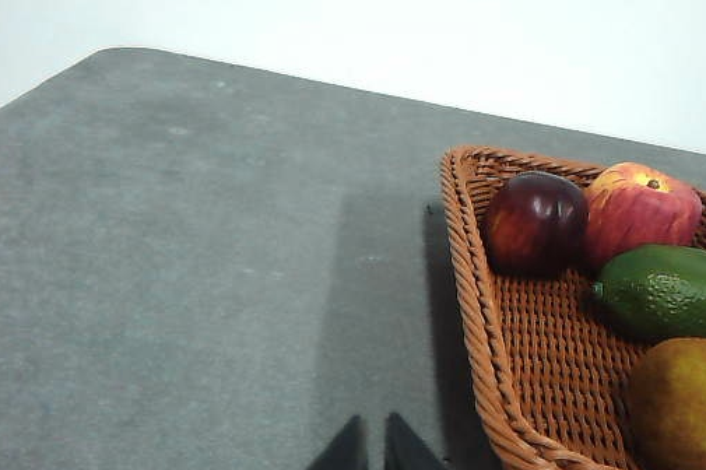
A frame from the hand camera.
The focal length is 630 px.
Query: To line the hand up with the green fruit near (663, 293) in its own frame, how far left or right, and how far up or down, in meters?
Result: 0.150 meters to the right; 0.053 meters down
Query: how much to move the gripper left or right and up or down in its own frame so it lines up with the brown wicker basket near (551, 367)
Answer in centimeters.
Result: 8.9 centimeters to the right; 8.6 centimeters down
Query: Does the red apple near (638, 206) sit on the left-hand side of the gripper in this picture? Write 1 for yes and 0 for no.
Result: 0
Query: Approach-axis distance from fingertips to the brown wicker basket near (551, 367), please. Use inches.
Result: about 7.4 inches
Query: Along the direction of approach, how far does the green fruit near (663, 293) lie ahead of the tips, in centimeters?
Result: about 20.7 centimeters
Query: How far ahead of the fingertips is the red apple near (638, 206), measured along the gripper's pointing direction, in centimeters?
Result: about 26.0 centimeters
